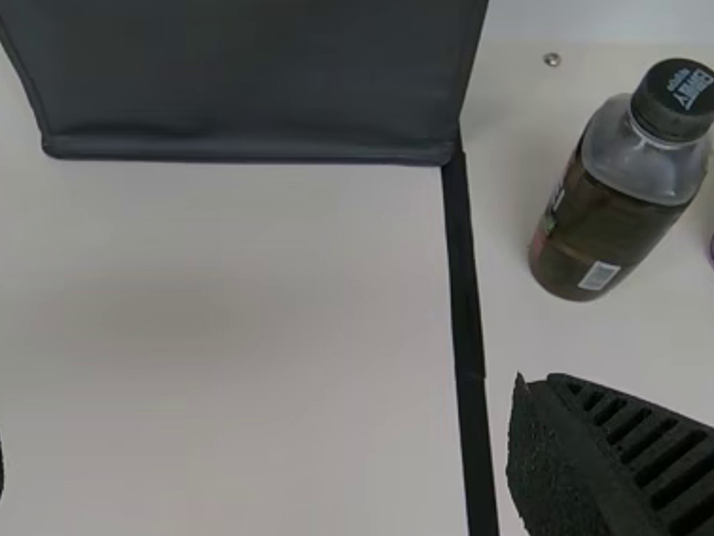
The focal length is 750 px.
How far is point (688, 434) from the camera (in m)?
0.090
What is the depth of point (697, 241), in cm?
52.1
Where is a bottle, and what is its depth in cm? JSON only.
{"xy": [637, 169], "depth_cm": 38.3}
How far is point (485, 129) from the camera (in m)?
0.562
